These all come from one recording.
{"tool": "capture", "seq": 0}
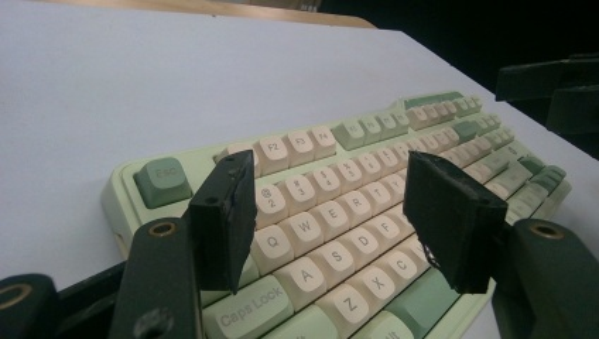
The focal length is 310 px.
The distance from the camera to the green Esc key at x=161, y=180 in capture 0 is 126 mm.
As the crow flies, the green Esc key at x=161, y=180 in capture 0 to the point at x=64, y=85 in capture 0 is 136 mm.
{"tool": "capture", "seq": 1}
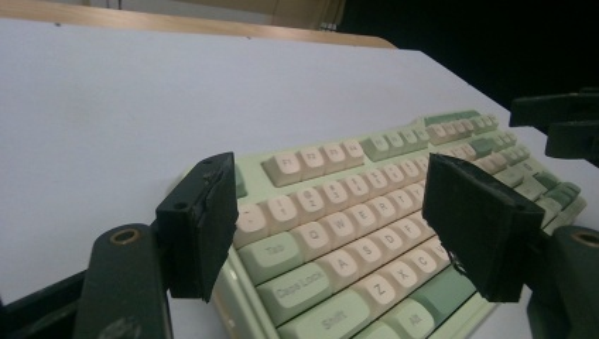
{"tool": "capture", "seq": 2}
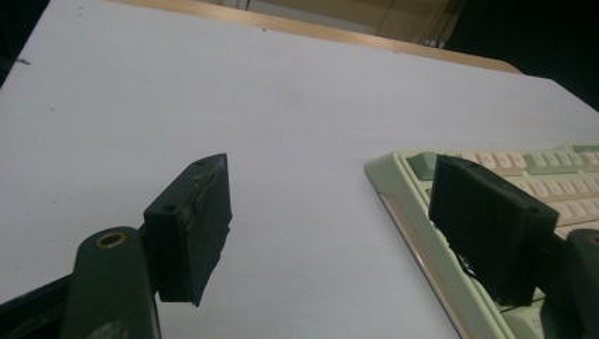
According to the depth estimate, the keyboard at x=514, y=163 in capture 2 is 239 mm from the camera.
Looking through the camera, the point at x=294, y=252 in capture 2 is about 170 mm away.
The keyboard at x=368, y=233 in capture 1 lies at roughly 174 mm from the camera.
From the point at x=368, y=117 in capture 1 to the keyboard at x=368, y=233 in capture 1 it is 193 mm.
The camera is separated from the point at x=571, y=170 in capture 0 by 379 mm.
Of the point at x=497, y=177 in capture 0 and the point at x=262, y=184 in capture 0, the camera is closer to the point at x=262, y=184 in capture 0.
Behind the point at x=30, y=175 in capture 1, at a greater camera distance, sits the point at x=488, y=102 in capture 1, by 358 mm.
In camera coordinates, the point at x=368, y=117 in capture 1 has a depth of 339 mm.
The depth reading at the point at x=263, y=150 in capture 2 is 218 mm.
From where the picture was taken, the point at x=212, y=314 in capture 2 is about 135 mm away.
